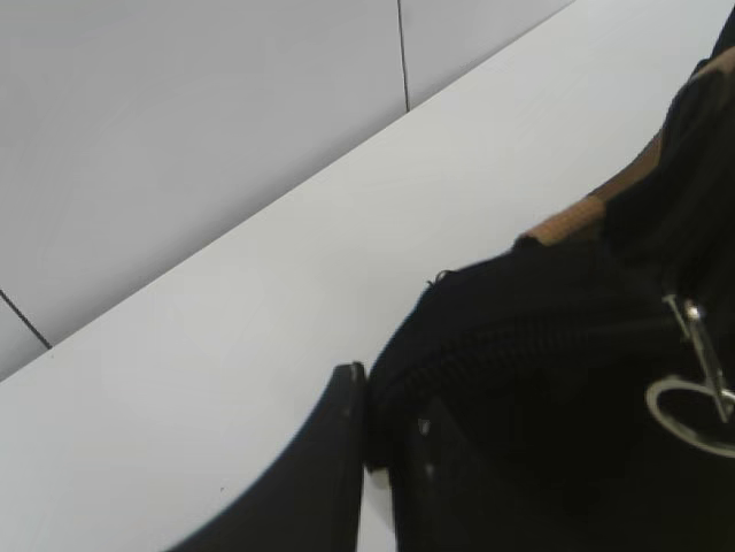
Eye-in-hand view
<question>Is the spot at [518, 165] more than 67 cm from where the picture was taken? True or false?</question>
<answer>False</answer>
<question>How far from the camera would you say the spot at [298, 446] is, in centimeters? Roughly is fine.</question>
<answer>9</answer>
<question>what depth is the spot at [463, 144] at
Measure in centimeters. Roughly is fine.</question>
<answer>53</answer>
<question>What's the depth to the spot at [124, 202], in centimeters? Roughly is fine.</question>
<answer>44</answer>
